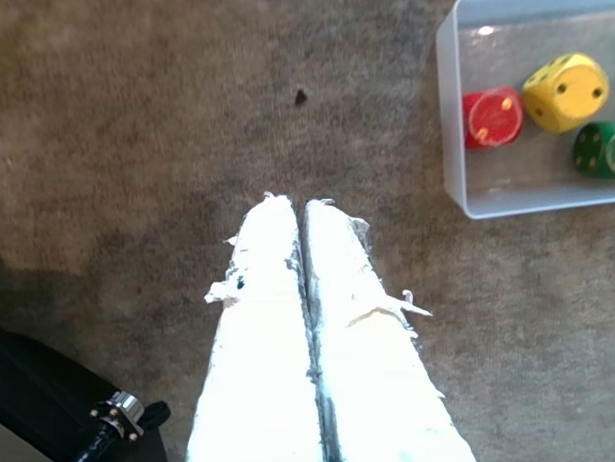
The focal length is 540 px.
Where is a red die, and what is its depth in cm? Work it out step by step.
Pixel: (490, 105)
Edge pixels: (491, 89), (495, 146)
Size in the image = √((495 − 491)² + (146 − 89)²) = 57 px
Real size ≈ 4.7 cm
Depth = focal length × real size ÷ size in the image = 540 × 4.7 ÷ 57 = 44.5 cm
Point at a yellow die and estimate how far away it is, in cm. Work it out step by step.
Pixel: (565, 88)
Edge pixels: (547, 64), (585, 122)
Size in the image = √((585 − 547)² + (122 − 64)²) = 69 px
Real size ≈ 5.8 cm
Depth = focal length × real size ÷ size in the image = 540 × 5.8 ÷ 69 = 45.4 cm
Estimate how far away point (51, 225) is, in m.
0.532
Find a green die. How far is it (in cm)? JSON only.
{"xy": [614, 152], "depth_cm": 45.6}
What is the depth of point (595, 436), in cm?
56.8
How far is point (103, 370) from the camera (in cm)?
56.3
